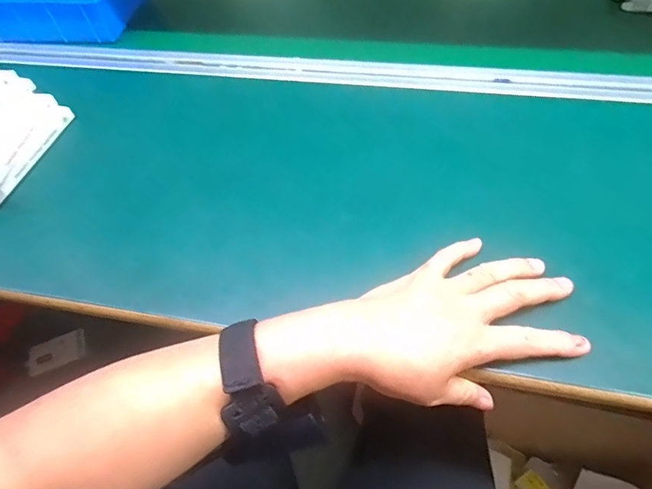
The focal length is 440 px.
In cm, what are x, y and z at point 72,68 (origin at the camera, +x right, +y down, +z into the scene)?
(-31.2, -21.7, 52.8)

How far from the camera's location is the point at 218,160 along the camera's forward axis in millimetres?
554

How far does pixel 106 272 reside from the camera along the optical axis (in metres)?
0.574

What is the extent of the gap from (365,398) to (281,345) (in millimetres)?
333

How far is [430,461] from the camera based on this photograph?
0.448m

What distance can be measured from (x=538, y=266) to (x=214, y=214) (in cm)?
41.4

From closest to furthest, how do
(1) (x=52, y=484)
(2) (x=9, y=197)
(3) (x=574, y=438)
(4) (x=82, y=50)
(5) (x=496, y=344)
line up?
(1) (x=52, y=484)
(5) (x=496, y=344)
(2) (x=9, y=197)
(4) (x=82, y=50)
(3) (x=574, y=438)

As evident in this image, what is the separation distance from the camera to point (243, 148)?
556 mm

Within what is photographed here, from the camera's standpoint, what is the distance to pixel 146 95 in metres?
0.505

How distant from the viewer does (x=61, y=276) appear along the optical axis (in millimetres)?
547

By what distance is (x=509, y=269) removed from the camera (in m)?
0.325

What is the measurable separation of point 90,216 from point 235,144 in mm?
192

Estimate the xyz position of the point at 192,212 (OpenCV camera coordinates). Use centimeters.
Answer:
(-17.9, -4.4, 58.5)

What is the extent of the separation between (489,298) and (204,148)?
1.271ft

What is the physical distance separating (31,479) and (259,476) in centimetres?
33.7

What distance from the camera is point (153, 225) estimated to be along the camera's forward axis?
565 mm

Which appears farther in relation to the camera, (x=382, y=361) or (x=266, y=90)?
(x=266, y=90)

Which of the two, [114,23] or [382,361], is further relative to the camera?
[114,23]

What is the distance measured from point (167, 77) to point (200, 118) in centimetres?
6.0

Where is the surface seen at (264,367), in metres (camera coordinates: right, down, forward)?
(-0.037, 0.073, 0.261)

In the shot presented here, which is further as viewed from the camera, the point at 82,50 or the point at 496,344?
the point at 82,50

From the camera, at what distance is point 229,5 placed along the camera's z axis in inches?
26.66

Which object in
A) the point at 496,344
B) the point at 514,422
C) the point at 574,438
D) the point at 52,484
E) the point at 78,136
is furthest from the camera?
the point at 514,422
